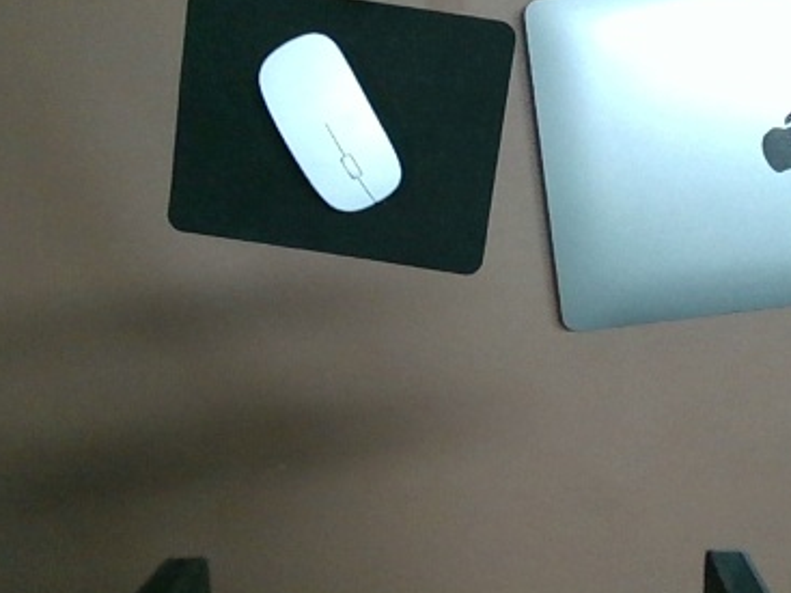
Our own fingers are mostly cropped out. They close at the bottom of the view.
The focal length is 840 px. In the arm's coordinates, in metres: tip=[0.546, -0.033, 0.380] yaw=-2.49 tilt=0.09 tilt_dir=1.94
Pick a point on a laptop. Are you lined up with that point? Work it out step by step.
Laptop: pixel (774, 139)
Where the gripper would land: (515, 247)
Gap right in the picture ≈ 0.165 m
Gap up in the picture ≈ 0.066 m
Picture right, in the arm's axes = (cos(yaw), sin(yaw)) = (cos(-2.49), sin(-2.49)) = (-0.795, -0.606)
Picture up, in the arm's axes = (-sin(yaw), cos(yaw)) = (0.606, -0.795)
Move = gap right * picture right + gap up * picture up = 0.165 * (-0.795, -0.606) + 0.066 * (0.606, -0.795) = (-0.091, -0.152) m
Target = tip + move = (0.546, -0.033) + (-0.091, -0.152) = (0.455, -0.185) m
Length of the move = sqrt((-0.091)^2 + (-0.152)^2) = 0.177 m
Lined up (within 0.02 m)? 0.177 >= 0.02, so no
